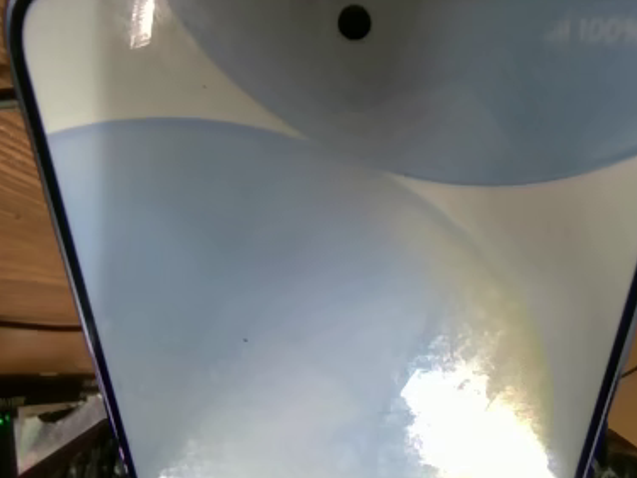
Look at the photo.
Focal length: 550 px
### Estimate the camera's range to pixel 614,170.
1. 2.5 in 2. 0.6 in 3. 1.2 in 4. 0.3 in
1. 2.5 in

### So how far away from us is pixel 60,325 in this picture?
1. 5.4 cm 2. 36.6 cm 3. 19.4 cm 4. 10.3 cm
2. 36.6 cm

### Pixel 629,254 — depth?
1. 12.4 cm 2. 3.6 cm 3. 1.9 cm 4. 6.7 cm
4. 6.7 cm

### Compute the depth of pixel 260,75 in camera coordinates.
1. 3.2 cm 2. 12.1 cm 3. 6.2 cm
3. 6.2 cm

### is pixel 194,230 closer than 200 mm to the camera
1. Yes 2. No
1. Yes

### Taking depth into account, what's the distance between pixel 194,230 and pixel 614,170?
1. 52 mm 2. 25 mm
1. 52 mm

